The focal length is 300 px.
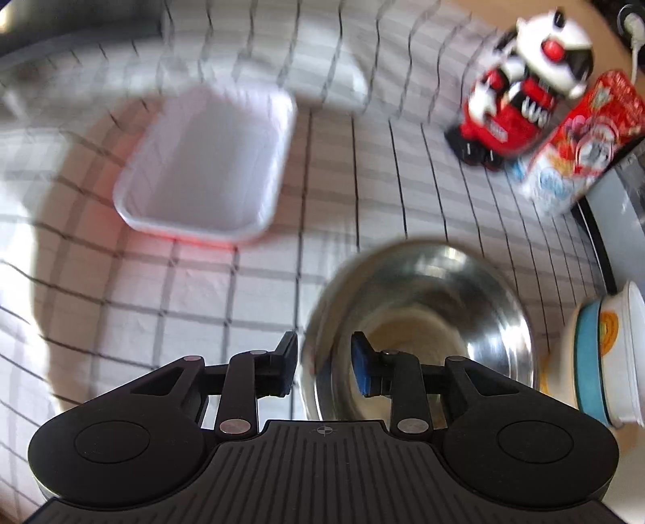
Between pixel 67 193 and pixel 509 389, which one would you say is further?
pixel 67 193

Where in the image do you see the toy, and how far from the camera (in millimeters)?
(520, 85), 221 millimeters

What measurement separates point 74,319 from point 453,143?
437 mm

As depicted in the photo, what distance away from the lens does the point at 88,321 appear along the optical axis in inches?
6.67

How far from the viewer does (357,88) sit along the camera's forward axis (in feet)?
0.942

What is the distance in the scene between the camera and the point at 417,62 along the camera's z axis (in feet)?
0.973

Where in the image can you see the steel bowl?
(423, 323)

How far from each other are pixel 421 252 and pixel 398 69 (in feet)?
0.848

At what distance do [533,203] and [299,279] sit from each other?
1.209 ft

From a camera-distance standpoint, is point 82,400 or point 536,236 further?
point 536,236

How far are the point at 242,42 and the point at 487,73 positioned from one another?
0.857 feet

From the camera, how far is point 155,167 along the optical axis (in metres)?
0.221

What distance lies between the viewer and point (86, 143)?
0.592 ft

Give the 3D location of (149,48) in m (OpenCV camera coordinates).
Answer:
(-0.201, -0.253, 0.239)

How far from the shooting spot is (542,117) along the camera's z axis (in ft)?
0.774

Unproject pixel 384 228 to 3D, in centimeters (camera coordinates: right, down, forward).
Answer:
(5.6, -3.4, 26.7)

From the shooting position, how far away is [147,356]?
17.7 centimetres

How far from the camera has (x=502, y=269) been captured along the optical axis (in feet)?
0.943

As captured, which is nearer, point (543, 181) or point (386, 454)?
point (386, 454)

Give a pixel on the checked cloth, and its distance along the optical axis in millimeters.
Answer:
(202, 290), 206 millimeters

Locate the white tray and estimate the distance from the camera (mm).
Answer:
(206, 161), 249 mm
